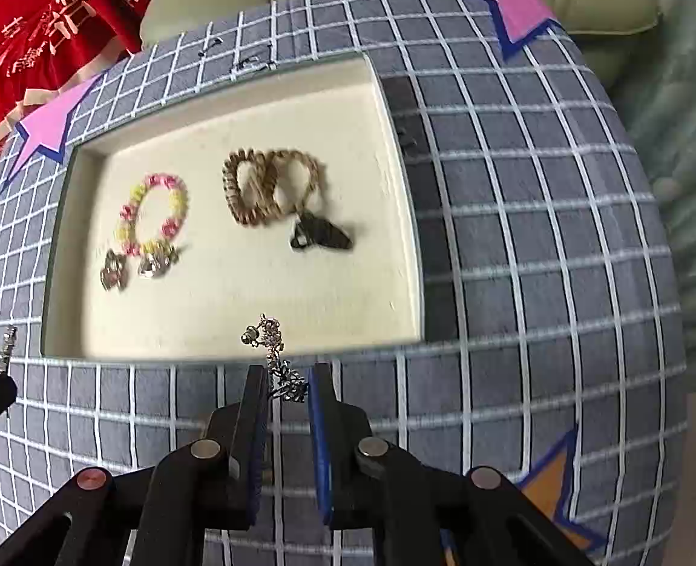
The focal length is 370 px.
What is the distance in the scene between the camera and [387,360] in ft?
0.72

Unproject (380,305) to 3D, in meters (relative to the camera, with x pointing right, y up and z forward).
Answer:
(0.020, -0.013, 0.226)

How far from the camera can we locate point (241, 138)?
27.1cm

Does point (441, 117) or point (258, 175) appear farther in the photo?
point (441, 117)

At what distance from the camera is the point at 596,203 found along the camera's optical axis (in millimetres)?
221

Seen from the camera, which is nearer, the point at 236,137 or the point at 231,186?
the point at 231,186

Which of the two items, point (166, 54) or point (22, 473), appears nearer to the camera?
point (22, 473)

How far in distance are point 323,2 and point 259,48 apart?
0.09 meters

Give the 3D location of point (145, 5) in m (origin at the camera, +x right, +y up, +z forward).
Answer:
(-0.396, 0.600, 0.538)

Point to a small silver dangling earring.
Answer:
[273, 355]

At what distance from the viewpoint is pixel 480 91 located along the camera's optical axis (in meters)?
0.26

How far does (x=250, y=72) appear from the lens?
11.46 inches

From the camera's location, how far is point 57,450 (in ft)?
0.76

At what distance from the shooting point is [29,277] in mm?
283

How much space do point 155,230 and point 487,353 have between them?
25.3 cm

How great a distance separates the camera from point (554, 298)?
21.3 cm

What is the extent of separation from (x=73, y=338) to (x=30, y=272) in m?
0.12

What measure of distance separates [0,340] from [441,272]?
44.3cm
